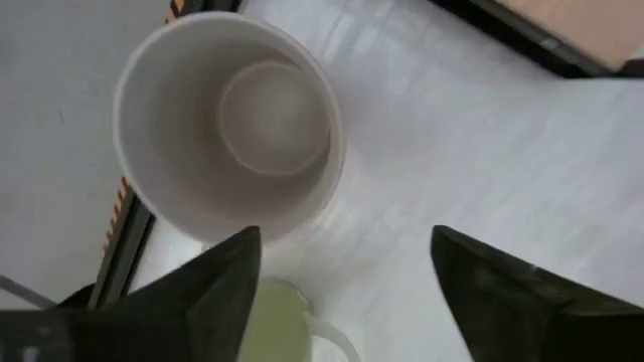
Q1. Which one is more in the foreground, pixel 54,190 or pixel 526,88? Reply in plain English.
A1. The closer one is pixel 526,88.

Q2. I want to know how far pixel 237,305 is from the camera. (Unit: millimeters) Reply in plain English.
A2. 80 mm from the camera.

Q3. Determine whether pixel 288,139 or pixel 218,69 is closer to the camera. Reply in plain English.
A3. Pixel 218,69 sits closer.

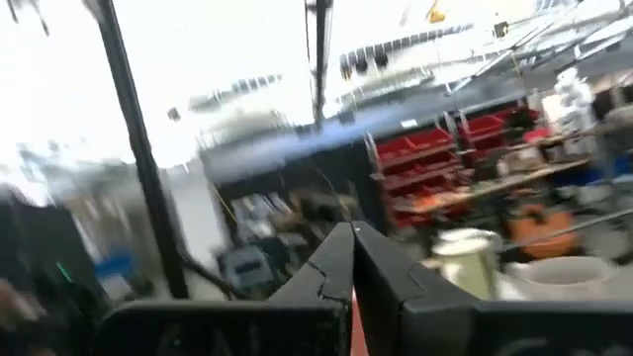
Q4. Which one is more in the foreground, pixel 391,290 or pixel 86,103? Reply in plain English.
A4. The closer one is pixel 391,290.

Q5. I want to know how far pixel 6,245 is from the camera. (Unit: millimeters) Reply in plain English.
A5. 2209 mm from the camera.

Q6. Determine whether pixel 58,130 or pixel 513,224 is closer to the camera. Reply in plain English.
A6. Pixel 513,224 sits closer.

